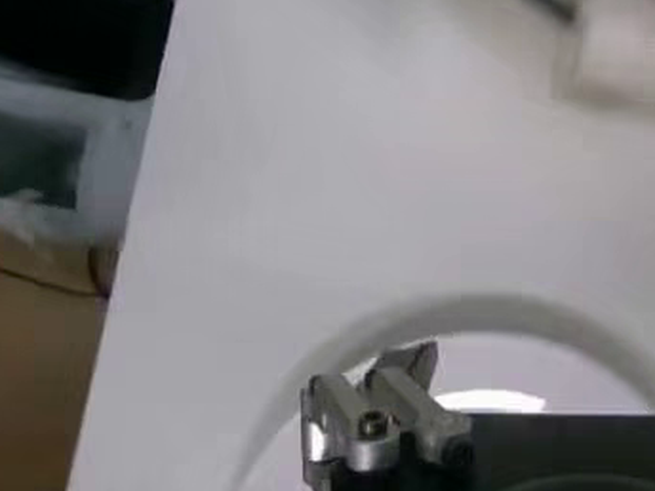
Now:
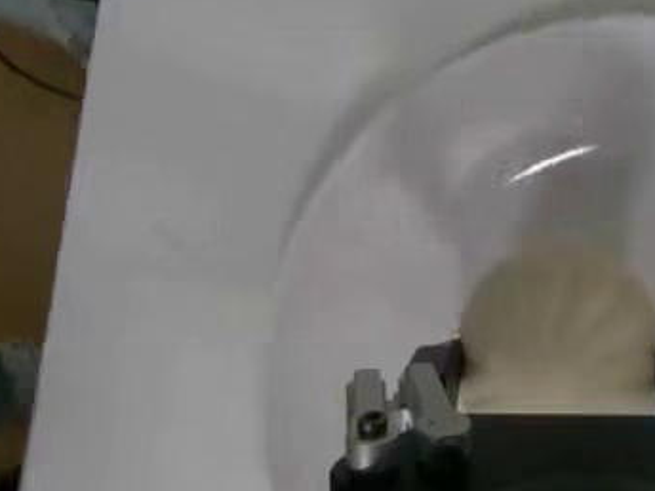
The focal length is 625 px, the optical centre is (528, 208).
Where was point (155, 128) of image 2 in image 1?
[142, 411]
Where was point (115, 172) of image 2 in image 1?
[111, 444]
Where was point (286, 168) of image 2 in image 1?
[236, 433]
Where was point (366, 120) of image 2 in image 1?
[293, 396]
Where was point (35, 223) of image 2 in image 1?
out of view
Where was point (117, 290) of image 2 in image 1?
out of view
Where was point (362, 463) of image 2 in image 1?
on the gripper
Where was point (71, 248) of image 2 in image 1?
out of view
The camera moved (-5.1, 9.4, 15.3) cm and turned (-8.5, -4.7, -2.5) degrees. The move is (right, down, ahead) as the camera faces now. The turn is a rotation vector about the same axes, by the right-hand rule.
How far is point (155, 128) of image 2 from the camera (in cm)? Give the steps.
Match in image 1: (142, 411)
Lens distortion: small
Corrected for the turn = (142, 411) rotated by (8.5, 4.7, 2.5) degrees = (215, 291)
Parallax in y = 291 - 128 = 163 px
Pixels from centre = 291 - 208 = 83 px
Depth = (focal length · move down - pixels from centre · move ahead) / parallax = (625 · 9.4 - 83 · 15.3) / 163 = (5875 - 1269.9) / 163 = 4605.1 / 163 = 28.3 cm
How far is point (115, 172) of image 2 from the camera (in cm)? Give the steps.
Match in image 1: (111, 444)
Lens distortion: small
Corrected for the turn = (111, 444) rotated by (8.5, 4.7, 2.5) degrees = (189, 319)
Parallax in y = 319 - 172 = 147 px
Pixels from centre = 319 - 208 = 111 px
Depth = (focal length · move down - pixels from centre · move ahead) / parallax = (625 · 9.4 - 111 · 15.3) / 147 = (5875 - 1698.3) / 147 = 4176.7 / 147 = 28.4 cm
